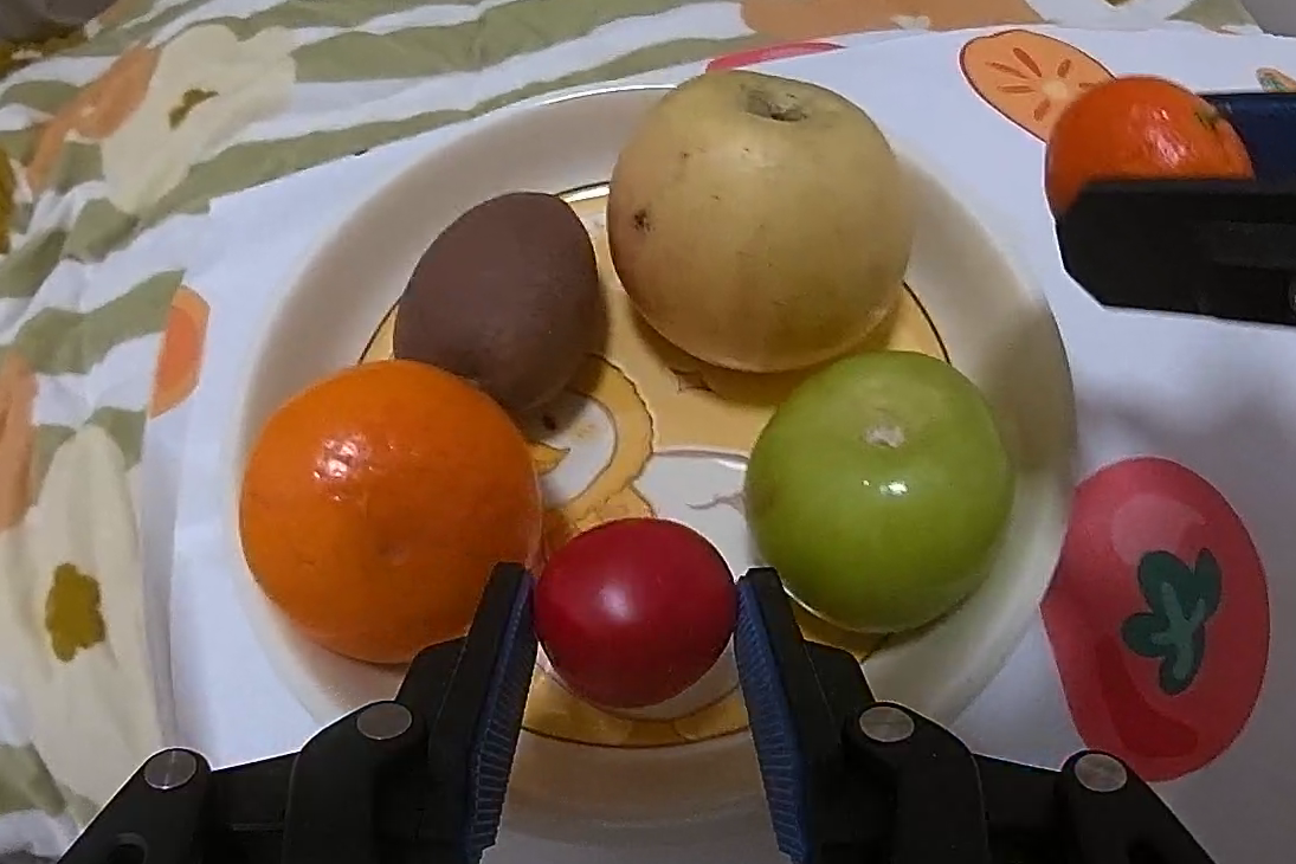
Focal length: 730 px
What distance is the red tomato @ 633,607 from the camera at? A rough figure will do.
104 mm or so.
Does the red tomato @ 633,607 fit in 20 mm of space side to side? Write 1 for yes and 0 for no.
0
